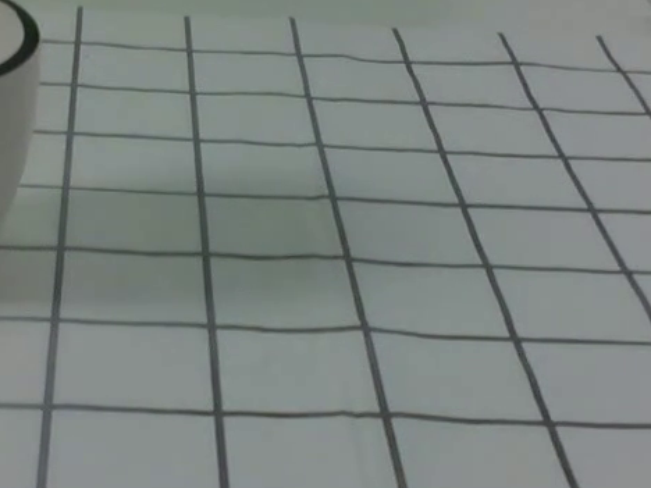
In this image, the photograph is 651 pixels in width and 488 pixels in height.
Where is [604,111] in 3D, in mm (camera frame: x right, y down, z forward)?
(118, -55, 551)

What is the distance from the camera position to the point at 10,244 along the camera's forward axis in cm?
41.2

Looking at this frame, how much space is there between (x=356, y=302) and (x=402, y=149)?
0.109 metres

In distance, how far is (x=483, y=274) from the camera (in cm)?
43.3

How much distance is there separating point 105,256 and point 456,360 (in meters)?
0.120

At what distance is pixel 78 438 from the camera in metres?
0.339

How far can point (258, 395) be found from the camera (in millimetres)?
364

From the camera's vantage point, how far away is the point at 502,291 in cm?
42.6

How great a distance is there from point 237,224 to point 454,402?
0.110m

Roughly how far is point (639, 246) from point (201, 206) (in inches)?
6.19

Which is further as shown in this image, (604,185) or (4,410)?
(604,185)

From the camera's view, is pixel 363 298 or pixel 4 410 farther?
pixel 363 298

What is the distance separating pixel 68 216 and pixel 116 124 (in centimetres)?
7.1

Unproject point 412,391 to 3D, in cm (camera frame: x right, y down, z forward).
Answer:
(2.6, 4.4, 37.6)

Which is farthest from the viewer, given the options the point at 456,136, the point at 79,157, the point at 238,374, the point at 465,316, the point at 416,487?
the point at 456,136

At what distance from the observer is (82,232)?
423 mm

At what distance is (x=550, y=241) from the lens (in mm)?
458

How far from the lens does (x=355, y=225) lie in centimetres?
44.9

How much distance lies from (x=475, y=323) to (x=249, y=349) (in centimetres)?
7.7

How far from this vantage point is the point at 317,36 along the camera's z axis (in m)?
0.580

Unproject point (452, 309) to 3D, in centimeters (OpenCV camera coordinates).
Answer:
(4.1, 2.1, 41.4)

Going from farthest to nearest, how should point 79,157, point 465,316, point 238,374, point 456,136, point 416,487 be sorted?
point 456,136, point 79,157, point 465,316, point 238,374, point 416,487

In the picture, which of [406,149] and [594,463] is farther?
[406,149]
